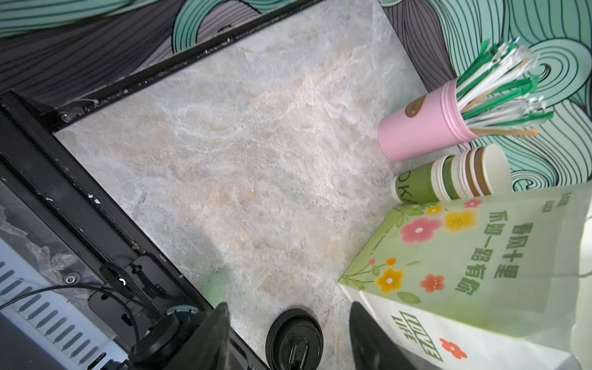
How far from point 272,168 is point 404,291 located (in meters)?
0.252

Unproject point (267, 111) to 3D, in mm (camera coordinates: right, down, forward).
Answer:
(-50, -120, 367)

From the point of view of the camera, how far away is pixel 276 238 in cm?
34.0

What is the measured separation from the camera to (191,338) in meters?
0.067

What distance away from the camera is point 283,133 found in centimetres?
37.4

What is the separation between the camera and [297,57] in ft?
1.355

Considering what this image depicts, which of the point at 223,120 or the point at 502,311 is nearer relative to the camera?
the point at 502,311

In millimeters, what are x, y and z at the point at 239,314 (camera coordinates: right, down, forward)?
(-81, 175, 298)

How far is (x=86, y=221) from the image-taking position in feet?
0.782

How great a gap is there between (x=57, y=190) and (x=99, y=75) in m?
0.159

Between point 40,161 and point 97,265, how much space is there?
0.413 ft

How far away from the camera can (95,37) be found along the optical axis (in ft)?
0.810

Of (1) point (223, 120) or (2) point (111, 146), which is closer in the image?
(2) point (111, 146)

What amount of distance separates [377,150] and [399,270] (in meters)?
0.252

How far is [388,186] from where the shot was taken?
1.555 feet

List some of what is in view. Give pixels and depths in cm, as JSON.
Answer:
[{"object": "loose lid", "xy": [294, 342], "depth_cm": 29.9}]

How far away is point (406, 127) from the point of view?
0.425 metres
